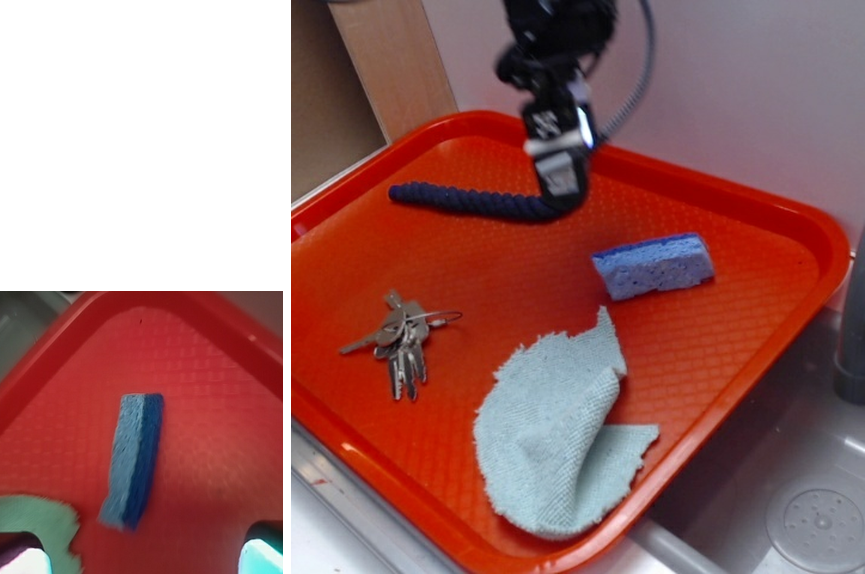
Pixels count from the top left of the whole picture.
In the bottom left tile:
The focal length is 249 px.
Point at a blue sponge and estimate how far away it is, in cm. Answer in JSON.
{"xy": [134, 460], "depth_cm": 16.0}
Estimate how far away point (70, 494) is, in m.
0.180
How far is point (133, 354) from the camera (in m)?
0.179
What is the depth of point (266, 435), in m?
0.155
